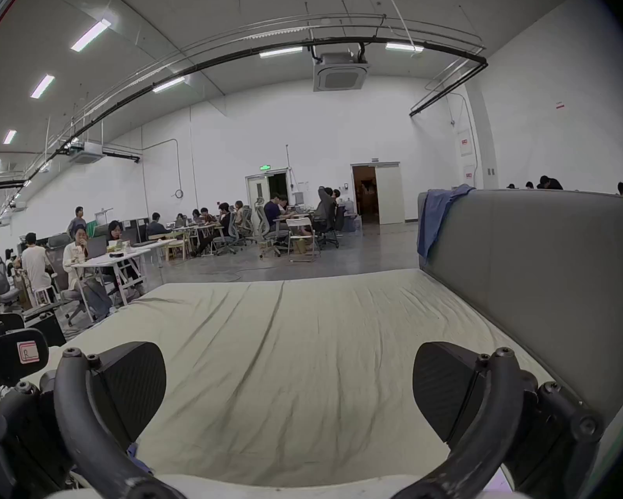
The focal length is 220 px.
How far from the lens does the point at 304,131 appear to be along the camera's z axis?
666.6 cm

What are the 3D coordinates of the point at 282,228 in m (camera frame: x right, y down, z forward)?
(-0.567, -0.420, 4.305)

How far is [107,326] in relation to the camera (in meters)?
0.83

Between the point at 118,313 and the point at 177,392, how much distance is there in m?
0.93

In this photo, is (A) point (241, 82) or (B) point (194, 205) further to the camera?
(B) point (194, 205)

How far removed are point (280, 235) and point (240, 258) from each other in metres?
1.08

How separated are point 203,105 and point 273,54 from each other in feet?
11.85

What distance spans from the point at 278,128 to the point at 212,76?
2808 millimetres

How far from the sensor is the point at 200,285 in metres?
1.49

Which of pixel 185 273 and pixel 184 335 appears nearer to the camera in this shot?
pixel 184 335

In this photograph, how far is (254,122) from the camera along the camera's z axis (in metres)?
6.59

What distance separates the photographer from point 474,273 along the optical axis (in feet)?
2.65

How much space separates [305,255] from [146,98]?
7.22m

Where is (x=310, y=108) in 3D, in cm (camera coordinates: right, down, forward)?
(6.4, -471.7, 646.8)

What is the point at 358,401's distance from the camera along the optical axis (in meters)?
0.50

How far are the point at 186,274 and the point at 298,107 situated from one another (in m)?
6.26

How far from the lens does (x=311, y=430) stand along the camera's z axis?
1.380 ft

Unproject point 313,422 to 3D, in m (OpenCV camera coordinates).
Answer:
(0.016, 0.427, 0.441)

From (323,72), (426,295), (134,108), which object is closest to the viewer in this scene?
(426,295)

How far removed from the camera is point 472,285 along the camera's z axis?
822mm

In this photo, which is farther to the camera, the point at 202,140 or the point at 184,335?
the point at 202,140

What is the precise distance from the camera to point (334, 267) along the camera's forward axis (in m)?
3.47

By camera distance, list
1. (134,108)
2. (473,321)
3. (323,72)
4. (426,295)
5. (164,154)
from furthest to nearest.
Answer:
(164,154) > (134,108) > (323,72) > (426,295) > (473,321)
